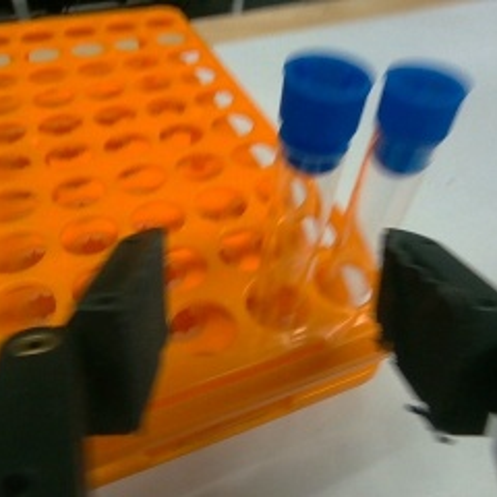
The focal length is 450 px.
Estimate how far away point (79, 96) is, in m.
0.20
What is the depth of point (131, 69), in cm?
22.0
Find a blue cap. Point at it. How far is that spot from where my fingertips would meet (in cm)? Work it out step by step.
Where the fingertips would meet: at (270, 279), depth ≈ 11.4 cm
Blue cap: at (328, 83), depth ≈ 8.0 cm
Ahead = object depth - fingertip depth = 8.0 - 11.4 = -3.4 cm
Right of the fingertips ≈ 0.8 cm
Down from the fingertips ≈ -3.7 cm
Straight-line distance = sqrt(ahead^2 + right^2 + down^2) = sqrt((-3.4)^2 + 0.8^2 + (-3.7)^2) = 5.1 cm
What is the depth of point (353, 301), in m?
0.13
